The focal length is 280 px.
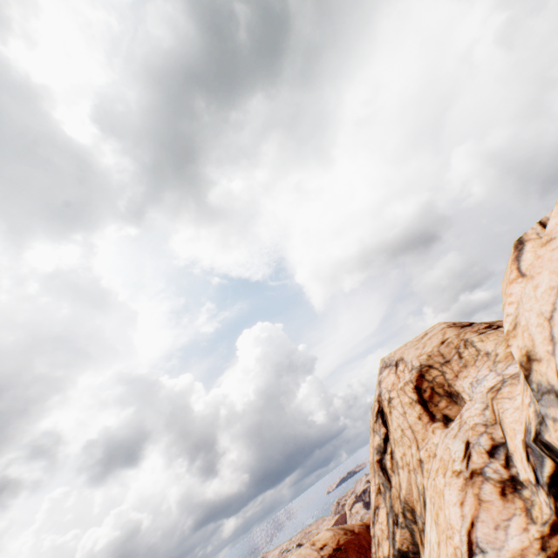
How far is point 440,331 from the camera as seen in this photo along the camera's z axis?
1458 cm

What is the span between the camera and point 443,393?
12.0m

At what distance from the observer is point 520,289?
6691 mm

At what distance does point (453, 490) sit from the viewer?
842cm

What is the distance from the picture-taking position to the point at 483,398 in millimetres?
9516

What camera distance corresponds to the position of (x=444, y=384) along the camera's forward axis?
12.1m

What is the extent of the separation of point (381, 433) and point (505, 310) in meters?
11.2

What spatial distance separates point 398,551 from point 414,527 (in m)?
1.46

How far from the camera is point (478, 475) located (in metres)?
7.95

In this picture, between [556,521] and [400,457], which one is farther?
[400,457]

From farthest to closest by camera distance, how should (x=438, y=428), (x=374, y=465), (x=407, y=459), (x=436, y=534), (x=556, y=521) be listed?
1. (x=374, y=465)
2. (x=407, y=459)
3. (x=438, y=428)
4. (x=436, y=534)
5. (x=556, y=521)

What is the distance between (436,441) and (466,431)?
207cm

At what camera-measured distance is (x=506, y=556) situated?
6238mm

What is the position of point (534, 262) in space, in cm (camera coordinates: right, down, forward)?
(514, -32, 560)

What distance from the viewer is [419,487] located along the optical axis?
11.7 m

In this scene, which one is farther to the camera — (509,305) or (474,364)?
(474,364)

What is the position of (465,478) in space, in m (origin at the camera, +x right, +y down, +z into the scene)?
(5.51, 5.90, 8.26)

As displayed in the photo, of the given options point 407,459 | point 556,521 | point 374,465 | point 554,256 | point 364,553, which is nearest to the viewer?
point 554,256

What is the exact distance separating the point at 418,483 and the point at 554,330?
10.1m

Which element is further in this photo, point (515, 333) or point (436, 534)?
point (436, 534)

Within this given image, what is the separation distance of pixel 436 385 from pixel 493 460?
4.35 m

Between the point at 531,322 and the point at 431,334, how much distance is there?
9.95 meters

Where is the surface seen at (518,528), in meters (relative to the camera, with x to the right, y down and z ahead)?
(5.55, 5.80, 6.47)
